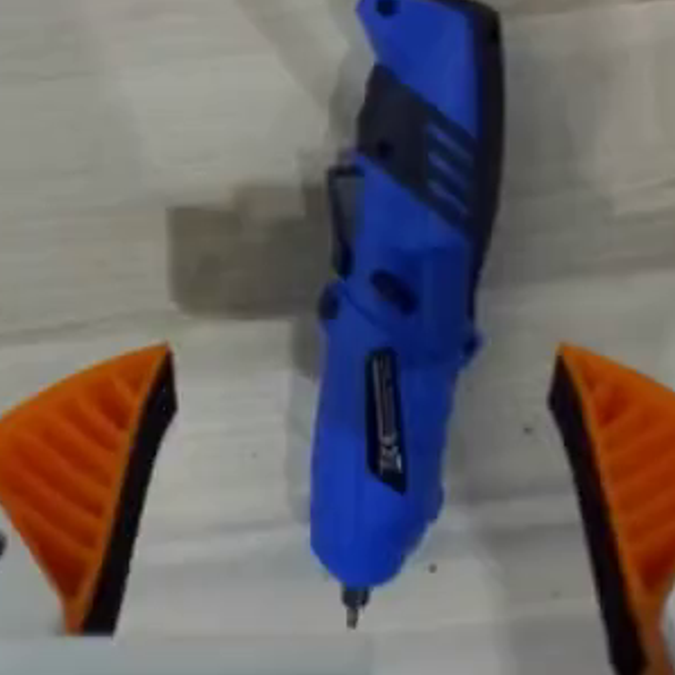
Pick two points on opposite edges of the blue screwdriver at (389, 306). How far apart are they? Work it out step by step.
Real size ≈ 5.1 cm
Edges: (319, 300), (475, 314)
Size in pixels = √((475 - 319)² + (314 - 300)²) = 157 px
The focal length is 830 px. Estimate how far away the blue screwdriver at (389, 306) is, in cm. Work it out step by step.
Distance = focal length × real size / size in pixels = 830 × 5.1 / 157 = 27.0 cm
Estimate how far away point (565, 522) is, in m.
0.338
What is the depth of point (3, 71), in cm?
27.5
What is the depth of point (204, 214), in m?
0.293
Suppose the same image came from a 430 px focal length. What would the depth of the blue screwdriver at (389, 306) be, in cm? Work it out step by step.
Distance = focal length × real size / size in pixels = 430 × 5.1 / 157 = 14.0 cm
